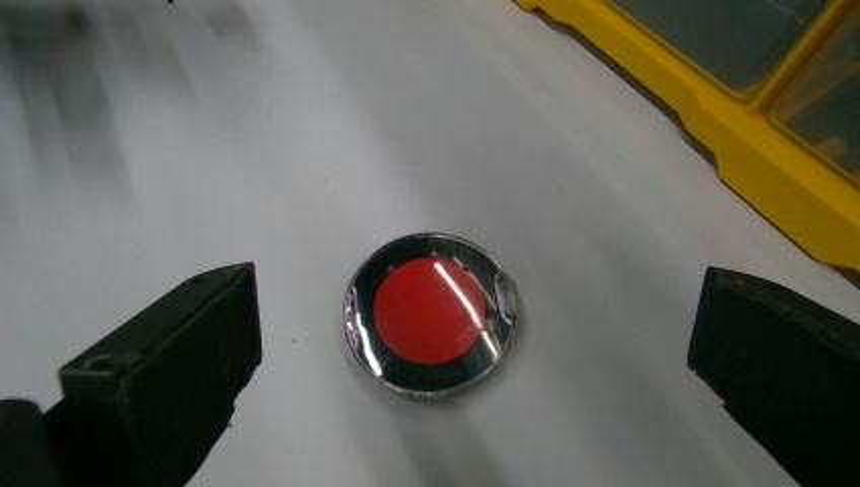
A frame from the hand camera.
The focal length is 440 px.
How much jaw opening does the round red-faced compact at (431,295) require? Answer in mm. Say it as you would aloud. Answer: fifty-nine millimetres
